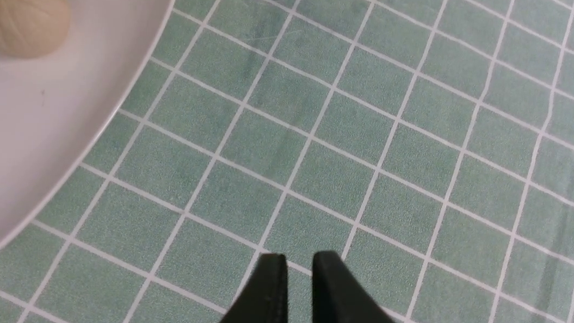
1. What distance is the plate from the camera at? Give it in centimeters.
About 27.8 centimetres.
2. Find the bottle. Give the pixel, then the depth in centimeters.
I'd need a view that shows the bottle, and this one doesn't.
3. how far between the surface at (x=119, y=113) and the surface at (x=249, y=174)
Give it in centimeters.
About 8.9 centimetres.
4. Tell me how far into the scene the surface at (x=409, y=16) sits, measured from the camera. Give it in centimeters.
About 37.0 centimetres.
